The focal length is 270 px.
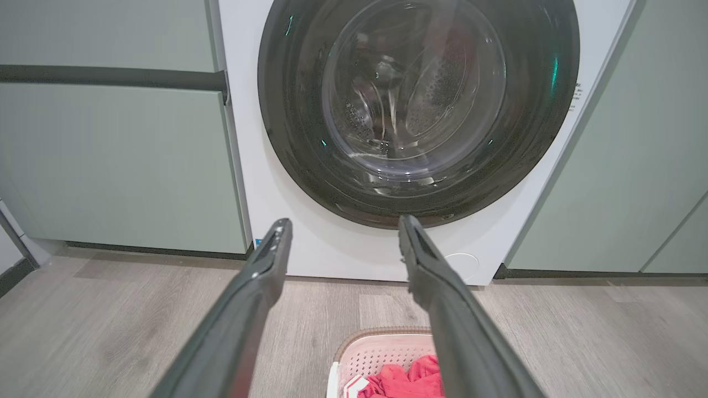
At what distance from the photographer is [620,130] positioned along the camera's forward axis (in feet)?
1.633

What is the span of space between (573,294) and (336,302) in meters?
0.680

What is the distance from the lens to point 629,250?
26.65 inches

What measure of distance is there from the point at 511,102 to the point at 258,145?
439mm

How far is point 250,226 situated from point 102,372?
1.271 ft

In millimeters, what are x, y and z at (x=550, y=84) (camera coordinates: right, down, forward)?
(307, -166, 412)

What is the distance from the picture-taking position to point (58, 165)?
52.6cm

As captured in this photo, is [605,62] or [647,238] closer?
[605,62]

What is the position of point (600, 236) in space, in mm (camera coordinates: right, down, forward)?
(613, 113, 647)

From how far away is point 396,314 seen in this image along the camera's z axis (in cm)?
64.9

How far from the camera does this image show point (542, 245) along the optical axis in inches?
25.78

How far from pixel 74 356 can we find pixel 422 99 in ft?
2.774

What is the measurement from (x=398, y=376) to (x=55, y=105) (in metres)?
0.779

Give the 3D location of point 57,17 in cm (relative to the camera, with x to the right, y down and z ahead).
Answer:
(-45.5, -26.9, 38.2)

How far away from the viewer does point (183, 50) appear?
1.349 ft

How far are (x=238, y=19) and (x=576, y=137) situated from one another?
61.9 cm

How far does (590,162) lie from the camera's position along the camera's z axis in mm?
532

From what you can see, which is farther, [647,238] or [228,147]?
[647,238]

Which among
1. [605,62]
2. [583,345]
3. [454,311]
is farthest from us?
[583,345]

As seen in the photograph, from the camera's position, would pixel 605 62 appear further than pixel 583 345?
No

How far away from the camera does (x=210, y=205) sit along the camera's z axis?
0.579 meters

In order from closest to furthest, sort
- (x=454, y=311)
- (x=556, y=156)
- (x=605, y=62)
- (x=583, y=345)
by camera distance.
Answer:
(x=454, y=311) → (x=605, y=62) → (x=556, y=156) → (x=583, y=345)

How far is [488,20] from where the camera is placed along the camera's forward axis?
39.0cm
